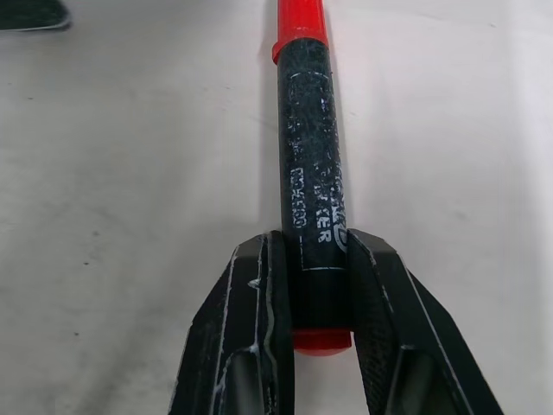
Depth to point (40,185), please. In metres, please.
0.104 metres
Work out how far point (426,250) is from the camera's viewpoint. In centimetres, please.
10.3 centimetres
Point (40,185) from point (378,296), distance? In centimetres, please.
10.2 centimetres
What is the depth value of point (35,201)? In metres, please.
0.102 metres
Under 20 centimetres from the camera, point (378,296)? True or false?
True
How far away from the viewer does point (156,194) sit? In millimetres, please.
104 millimetres
